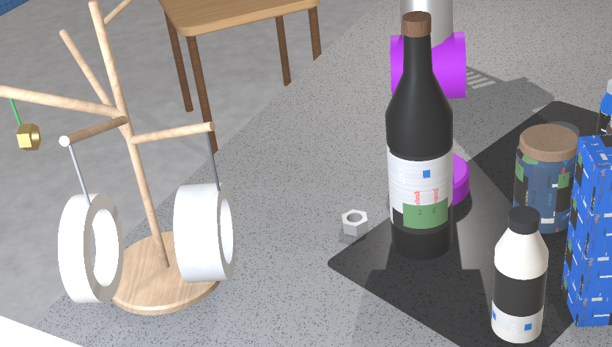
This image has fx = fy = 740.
### Need depth of the nut near 28,136 from the camera.
0.776 m

### Need depth of the bottle near 520,278 from the camera.
0.736 m

### Need depth of the spot at 102,134 from the camera.
2.614 m

### Need depth of the spot at 416,110 from the camera.
0.806 m

